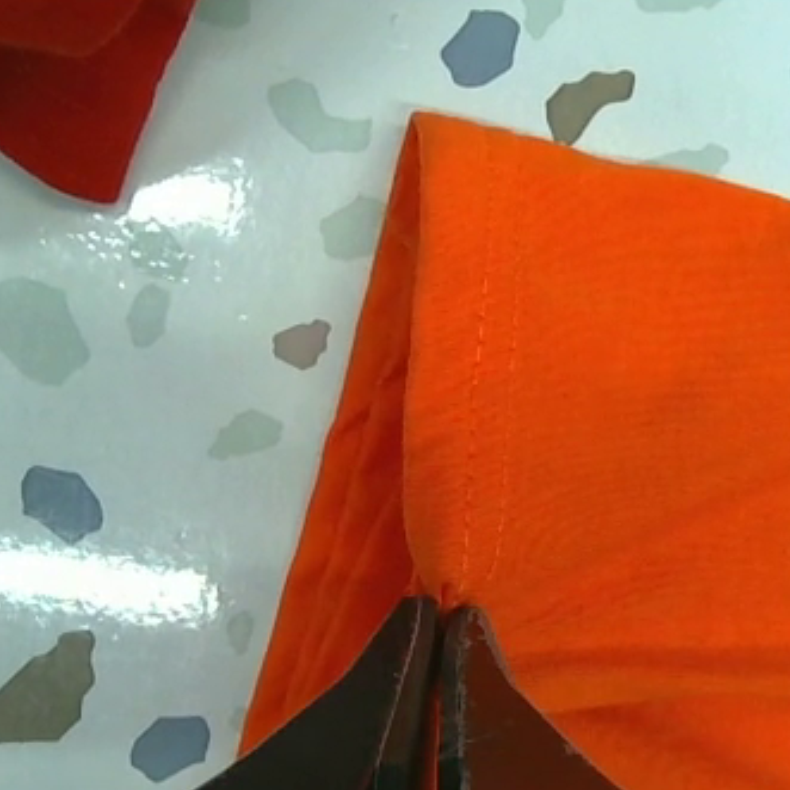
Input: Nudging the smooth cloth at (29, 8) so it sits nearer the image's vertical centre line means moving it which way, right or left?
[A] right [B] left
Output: A
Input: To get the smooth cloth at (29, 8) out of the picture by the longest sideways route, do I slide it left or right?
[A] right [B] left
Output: A
